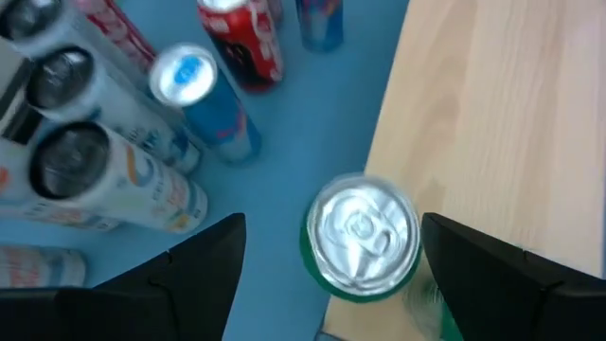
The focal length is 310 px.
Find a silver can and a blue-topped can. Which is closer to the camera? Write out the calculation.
Silver can: pixel (74, 93), depth ≈ 20.1 cm
Blue-topped can: pixel (327, 36), depth ≈ 35.9 cm
Comparison: 20.1 < 35.9
Closer: silver can
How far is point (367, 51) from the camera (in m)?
0.370
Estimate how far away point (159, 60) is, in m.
0.227
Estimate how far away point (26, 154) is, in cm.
22.2
